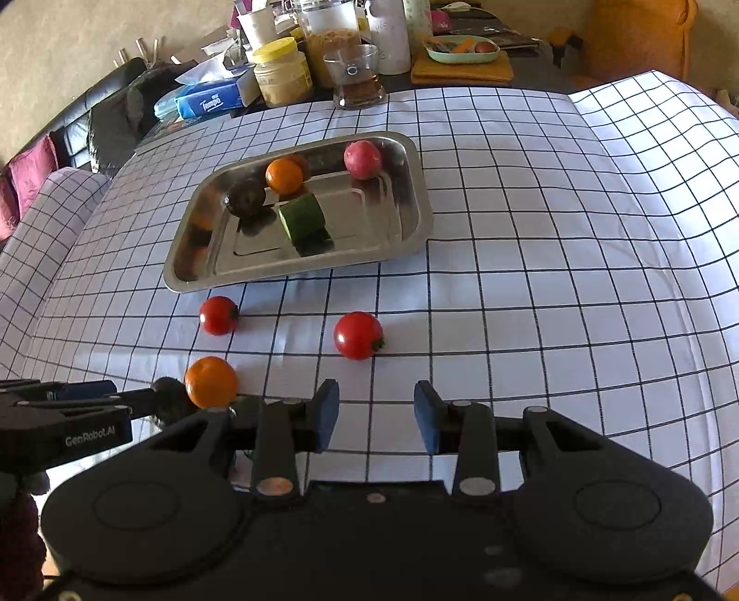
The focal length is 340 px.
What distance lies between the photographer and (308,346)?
26.2 centimetres

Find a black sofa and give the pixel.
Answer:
(78, 120)

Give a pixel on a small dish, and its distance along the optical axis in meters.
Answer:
(462, 48), 0.466 meters

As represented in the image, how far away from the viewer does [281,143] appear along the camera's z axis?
0.433 m

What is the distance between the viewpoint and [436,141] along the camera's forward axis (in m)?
0.382

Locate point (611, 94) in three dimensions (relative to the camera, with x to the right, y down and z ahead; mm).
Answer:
(352, -317, 360)

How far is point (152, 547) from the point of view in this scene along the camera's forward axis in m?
0.034

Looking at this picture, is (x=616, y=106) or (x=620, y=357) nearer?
(x=620, y=357)

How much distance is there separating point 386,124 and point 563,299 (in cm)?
31.8

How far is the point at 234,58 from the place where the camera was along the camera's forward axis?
1.928 feet

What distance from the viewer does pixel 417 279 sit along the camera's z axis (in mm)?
280

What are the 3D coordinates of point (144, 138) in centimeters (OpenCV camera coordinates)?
(-49.6, -35.0, 54.5)

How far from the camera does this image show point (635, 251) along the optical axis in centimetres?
26.3

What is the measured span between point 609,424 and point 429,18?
72.6cm

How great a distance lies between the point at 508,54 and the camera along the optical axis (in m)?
0.540

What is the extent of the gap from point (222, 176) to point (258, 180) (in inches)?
1.80

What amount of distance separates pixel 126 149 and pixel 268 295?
0.781 meters

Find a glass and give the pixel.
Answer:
[358,76]

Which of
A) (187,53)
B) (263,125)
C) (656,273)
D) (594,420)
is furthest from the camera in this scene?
(187,53)

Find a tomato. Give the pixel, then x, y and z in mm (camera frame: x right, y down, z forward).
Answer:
(358,334), at (-14, 21, 231)

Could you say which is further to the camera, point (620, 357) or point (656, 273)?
point (656, 273)

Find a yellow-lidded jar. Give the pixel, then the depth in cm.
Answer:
(281, 74), 44.3 cm
